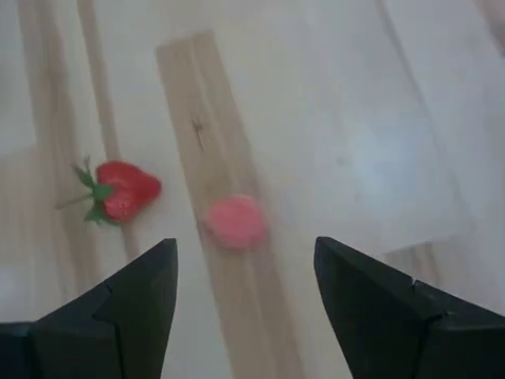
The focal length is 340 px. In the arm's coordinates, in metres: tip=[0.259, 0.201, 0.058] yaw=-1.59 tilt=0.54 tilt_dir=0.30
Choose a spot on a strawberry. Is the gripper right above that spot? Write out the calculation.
Strawberry: at (125, 188)
Where the gripper would land: (261, 247)
Error right in the picture ≈ -0.067 m
Error up in the picture ≈ 0.030 m
Picture right, in the arm's axes = (cos(yaw), sin(yaw)) = (cos(-1.59), sin(-1.59)) = (-0.019, -1.000)
Picture up, in the arm's axes = (-sin(yaw), cos(yaw)) = (1.000, -0.019)
Move = error right · picture right + error up · picture up = -0.067 · (-0.019, -1.000) + 0.030 · (1.000, -0.019) = (0.031, 0.066) m
Goal = tip + move = (0.259, 0.201) + (0.031, 0.066) = (0.290, 0.267) m
Length of the move = √(0.031² + 0.066²) = 0.073 m
Lined up (within 0.02 m)? 0.073 ≥ 0.02, so no
